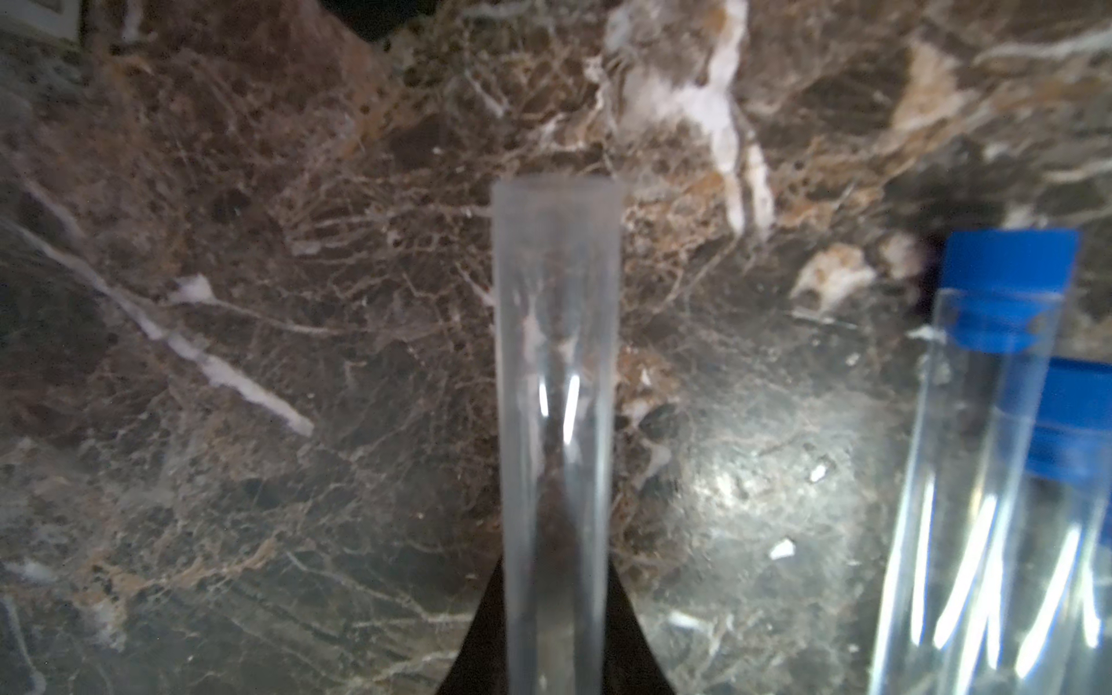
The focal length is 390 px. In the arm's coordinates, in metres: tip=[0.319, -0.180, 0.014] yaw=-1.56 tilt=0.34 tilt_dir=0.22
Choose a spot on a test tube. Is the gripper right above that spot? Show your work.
Test tube: at (546, 587)
Spot straight below the gripper: (547, 555)
Offset right in the image ≈ 0.001 m
Offset up in the image ≈ 0.007 m (measured in the arm's xy plane; from this camera angle, the point appears below the landing spot)
Image right, in the arm's axes = (cos(yaw), sin(yaw)) = (cos(-1.56), sin(-1.56)) = (0.011, -1.000)
Image up, in the arm's axes = (-sin(yaw), cos(yaw)) = (1.000, 0.011)
Move = offset right × image right + offset up × image up = 0.001 × (0.011, -1.000) + 0.007 × (1.000, 0.011) = (0.007, -0.001) m
Goal = tip + move = (0.319, -0.180) + (0.007, -0.001) = (0.326, -0.181) m
Distance to move = √(0.007² + (-0.001)²) = 0.007 m
Lined up (within 0.02 m)? 0.007 < 0.02, so yes
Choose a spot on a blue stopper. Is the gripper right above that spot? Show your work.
Blue stopper: at (986, 254)
Spot straight below the gripper: (547, 555)
Offset right in the image ≈ 0.080 m
Offset up in the image ≈ 0.066 m
Image right, in the arm's axes = (cos(yaw), sin(yaw)) = (cos(-1.56), sin(-1.56)) = (0.011, -1.000)
Image up, in the arm's axes = (-sin(yaw), cos(yaw)) = (1.000, 0.011)
Move = offset right × image right + offset up × image up = 0.080 × (0.011, -1.000) + 0.066 × (1.000, 0.011) = (0.067, -0.079) m
Goal = tip + move = (0.319, -0.180) + (0.067, -0.079) = (0.386, -0.259) m
Distance to move = √(0.067² + (-0.079)²) = 0.104 m
Lined up (within 0.02 m)? 0.104 ≥ 0.02, so no
